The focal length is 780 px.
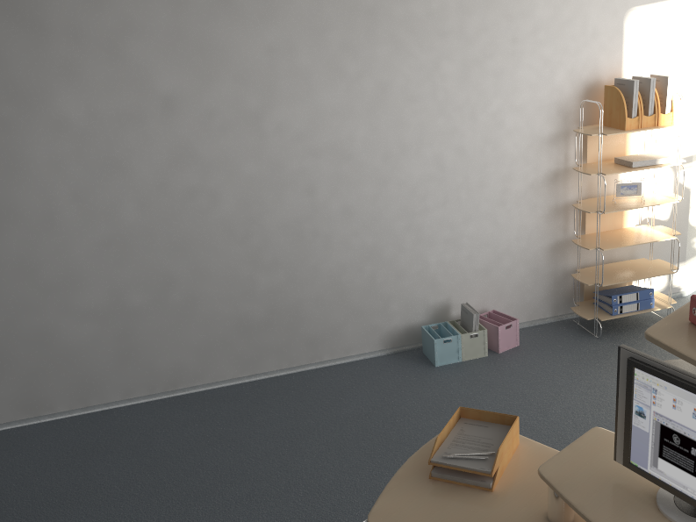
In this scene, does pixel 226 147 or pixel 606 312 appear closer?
pixel 226 147

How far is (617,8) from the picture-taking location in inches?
196

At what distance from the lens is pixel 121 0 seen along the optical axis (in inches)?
168

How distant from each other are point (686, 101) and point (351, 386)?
9.89 ft

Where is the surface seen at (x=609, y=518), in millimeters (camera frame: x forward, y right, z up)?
(2081, 717, -707)

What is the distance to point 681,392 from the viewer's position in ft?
6.45

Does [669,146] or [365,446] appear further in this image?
[669,146]

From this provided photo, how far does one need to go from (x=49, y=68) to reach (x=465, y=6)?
2408 mm

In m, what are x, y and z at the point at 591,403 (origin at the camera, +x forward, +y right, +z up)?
(4.40, 1.40, -0.82)

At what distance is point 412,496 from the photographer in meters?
2.52

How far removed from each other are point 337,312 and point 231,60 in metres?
1.71

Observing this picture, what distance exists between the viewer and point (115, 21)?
14.1ft

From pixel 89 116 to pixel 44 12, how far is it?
563 mm

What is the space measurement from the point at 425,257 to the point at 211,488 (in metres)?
2.07

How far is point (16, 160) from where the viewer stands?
4372 millimetres

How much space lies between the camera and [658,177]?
543 cm

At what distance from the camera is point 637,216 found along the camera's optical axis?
5.47 metres

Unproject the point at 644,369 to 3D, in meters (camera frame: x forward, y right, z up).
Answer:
(2.06, 0.80, -0.29)

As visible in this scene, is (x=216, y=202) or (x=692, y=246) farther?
(x=692, y=246)

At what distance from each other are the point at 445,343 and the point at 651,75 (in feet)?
7.18

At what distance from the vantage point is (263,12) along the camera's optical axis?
14.7 feet

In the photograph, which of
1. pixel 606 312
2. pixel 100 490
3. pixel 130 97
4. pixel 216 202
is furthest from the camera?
pixel 606 312

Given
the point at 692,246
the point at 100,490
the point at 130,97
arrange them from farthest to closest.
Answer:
the point at 692,246, the point at 130,97, the point at 100,490
